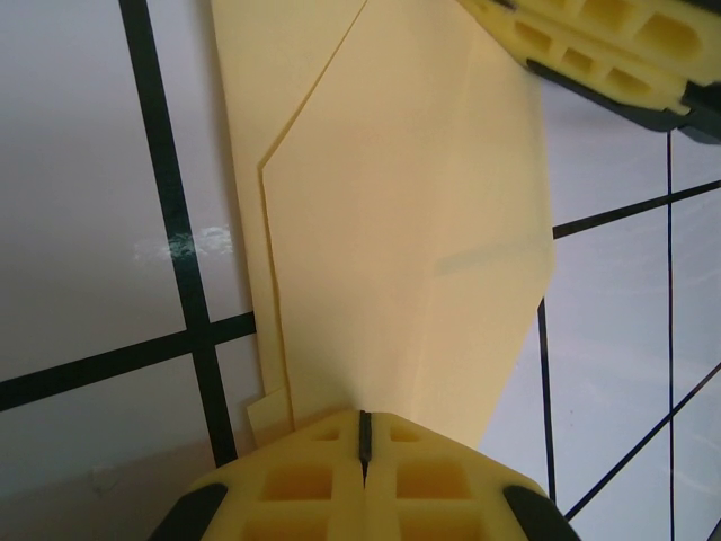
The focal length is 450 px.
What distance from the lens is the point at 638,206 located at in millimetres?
171

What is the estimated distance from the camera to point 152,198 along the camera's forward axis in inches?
2.74

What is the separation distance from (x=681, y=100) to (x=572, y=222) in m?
0.056

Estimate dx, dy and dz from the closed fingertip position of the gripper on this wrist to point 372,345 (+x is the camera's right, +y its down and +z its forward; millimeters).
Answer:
(2, -18, 4)

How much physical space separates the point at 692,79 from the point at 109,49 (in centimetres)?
9.9

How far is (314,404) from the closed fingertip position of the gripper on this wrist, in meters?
0.013

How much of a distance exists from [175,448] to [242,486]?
0.018 m

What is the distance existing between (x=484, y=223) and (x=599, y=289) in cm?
6.9

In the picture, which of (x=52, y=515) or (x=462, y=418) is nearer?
(x=52, y=515)

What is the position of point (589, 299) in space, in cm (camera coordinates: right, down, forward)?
(8.0, 0.9, 15.4)

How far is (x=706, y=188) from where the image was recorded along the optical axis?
21.3cm

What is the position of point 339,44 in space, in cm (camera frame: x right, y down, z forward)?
(-0.4, -4.5, 8.8)

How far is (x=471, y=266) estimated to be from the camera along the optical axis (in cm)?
11.5

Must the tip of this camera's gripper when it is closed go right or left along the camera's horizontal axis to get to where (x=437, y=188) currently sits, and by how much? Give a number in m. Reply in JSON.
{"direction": "right", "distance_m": 0.017}

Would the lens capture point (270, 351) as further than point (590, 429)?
No

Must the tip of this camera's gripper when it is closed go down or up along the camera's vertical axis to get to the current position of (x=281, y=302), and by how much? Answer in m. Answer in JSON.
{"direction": "up", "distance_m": 0.029}

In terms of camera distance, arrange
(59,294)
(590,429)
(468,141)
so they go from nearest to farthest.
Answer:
(59,294), (468,141), (590,429)

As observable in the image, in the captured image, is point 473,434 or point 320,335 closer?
point 320,335

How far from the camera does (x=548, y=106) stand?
0.428 ft

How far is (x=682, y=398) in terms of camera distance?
0.214 metres

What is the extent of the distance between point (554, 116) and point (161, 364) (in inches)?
4.94

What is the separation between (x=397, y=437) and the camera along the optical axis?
0.081 meters

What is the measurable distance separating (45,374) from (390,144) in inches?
2.94

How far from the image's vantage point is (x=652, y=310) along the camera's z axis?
0.610 feet

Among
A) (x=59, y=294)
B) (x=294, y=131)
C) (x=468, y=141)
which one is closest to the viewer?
(x=59, y=294)

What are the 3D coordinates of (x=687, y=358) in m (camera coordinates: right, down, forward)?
(0.160, 0.042, 0.214)

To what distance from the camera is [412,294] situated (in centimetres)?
10.4
